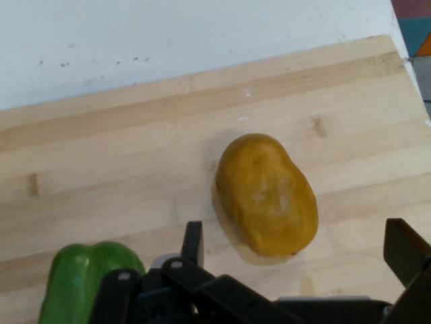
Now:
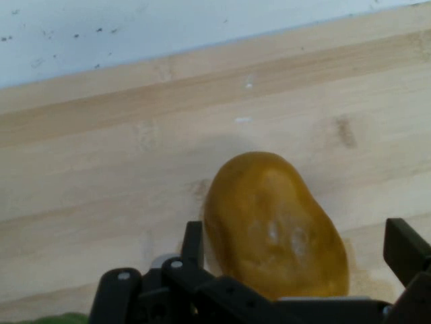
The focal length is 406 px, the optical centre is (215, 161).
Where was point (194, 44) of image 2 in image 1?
[207, 67]
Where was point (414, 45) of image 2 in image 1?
[370, 65]
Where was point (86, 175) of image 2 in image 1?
[128, 159]
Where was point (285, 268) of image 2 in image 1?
[272, 206]
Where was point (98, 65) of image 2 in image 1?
[135, 83]
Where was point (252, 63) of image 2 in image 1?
[250, 79]
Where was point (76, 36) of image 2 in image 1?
[118, 62]
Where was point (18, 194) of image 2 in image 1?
[78, 172]
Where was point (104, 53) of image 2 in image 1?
[139, 74]
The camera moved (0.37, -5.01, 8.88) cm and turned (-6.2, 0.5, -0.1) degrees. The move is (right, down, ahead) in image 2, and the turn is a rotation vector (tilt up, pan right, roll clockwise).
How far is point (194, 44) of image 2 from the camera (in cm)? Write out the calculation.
Match in image 1: (207, 67)
Lens distortion: small
Without the rotation = (207, 67) rotated by (6.2, -0.5, 0.1) degrees = (203, 19)
Shift in y = 19 − 44 = -25 px
Pixels from centre = 19 − 161 = -142 px
Depth = (focal length × move down − pixels from centre × move ahead) / shift = (406 × (-5.01) − (-142) × 8.88) / (-25) = (-2034.06 − (-1260.96)) / (-25) = -773.1 / (-25) = 30.9 cm
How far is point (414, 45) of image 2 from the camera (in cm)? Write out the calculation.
Match in image 1: (370, 65)
Lens distortion: small
Without the rotation = (370, 65) rotated by (6.2, -0.5, 0.1) degrees = (371, 18)
Shift in x = 371 − 414 = -43 px
Pixels from centre = 371 − 215 = 156 px
Depth = (focal length × move right − pixels from centre × move ahead) / shift = (406 × 0.37 − 156 × 8.88) / (-43) = (150.22 − 1385.28) / (-43) = -1235.06 / (-43) = 28.7 cm
